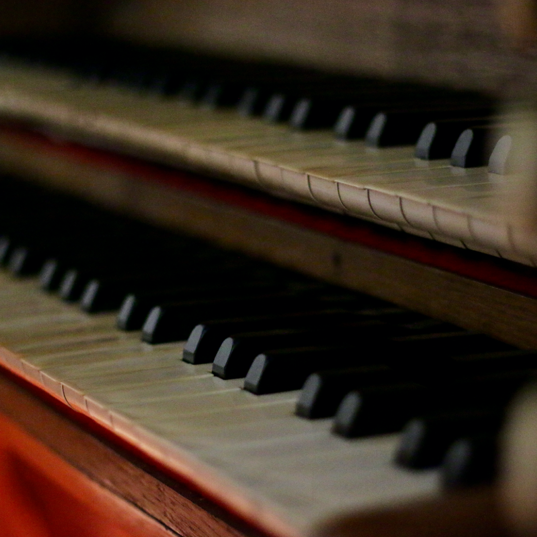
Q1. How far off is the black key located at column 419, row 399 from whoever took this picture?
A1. 59.5 cm

